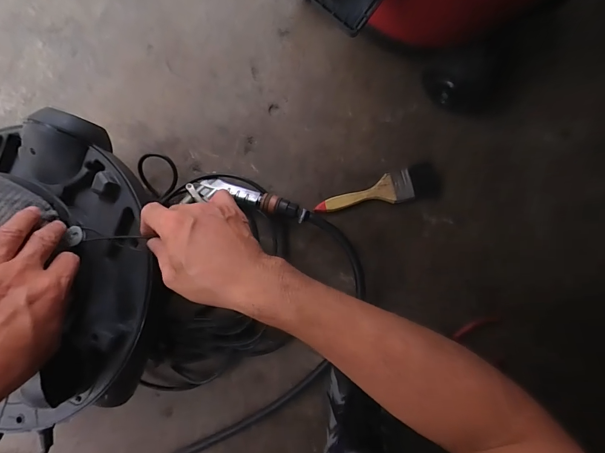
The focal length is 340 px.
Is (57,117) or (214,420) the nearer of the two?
(57,117)

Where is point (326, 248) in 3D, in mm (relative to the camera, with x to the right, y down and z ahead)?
(38, 34, 538)

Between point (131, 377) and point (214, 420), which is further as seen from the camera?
point (214, 420)

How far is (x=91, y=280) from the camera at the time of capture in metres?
0.37

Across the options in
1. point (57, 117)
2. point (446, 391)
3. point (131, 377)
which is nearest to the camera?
point (446, 391)

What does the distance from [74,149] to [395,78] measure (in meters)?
0.46

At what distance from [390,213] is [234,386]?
36.1cm

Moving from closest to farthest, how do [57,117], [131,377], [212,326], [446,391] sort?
[446,391] → [57,117] → [131,377] → [212,326]

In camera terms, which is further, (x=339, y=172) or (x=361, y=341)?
(x=339, y=172)

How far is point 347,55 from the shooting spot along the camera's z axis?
21.54 inches

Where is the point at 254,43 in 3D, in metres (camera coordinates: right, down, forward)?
(-0.076, -0.292, 0.544)

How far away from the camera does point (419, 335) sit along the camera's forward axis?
26.9 centimetres

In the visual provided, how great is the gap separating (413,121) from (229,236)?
1.255 feet

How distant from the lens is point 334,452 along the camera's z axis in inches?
16.61

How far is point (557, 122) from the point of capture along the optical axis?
613 mm

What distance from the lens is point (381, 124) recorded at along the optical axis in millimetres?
540

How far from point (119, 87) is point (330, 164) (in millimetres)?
358

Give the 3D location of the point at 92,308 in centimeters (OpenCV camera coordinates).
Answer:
(-22.5, 8.8, 36.5)

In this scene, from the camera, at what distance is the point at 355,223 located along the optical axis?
0.54 m

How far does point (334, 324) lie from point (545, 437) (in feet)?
0.53

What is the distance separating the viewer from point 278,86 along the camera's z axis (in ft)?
1.78

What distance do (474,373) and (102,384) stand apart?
0.36 metres

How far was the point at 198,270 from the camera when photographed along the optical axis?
278 mm
